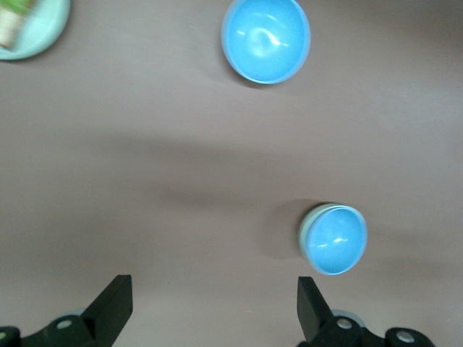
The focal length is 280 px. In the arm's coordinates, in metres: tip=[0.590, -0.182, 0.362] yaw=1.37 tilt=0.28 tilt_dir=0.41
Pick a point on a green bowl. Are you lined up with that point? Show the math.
Green bowl: pixel (303, 235)
Spot straight below the gripper: (194, 149)
Offset right in the picture: about 0.206 m
Offset up in the picture: about -0.181 m
Picture right, in the arm's axes = (cos(yaw), sin(yaw)) = (cos(1.37), sin(1.37)) = (0.199, 0.980)
Picture up, in the arm's axes = (-sin(yaw), cos(yaw)) = (-0.980, 0.199)
Move = offset right * picture right + offset up * picture up = 0.206 * (0.199, 0.980) + (-0.181) * (-0.980, 0.199) = (0.218, 0.166) m
Goal = tip + move = (0.590, -0.182) + (0.218, 0.166) = (0.808, -0.016) m
Length of the move = sqrt(0.218^2 + 0.166^2) = 0.274 m
Lined up (within 0.02 m)? 0.274 >= 0.02, so no
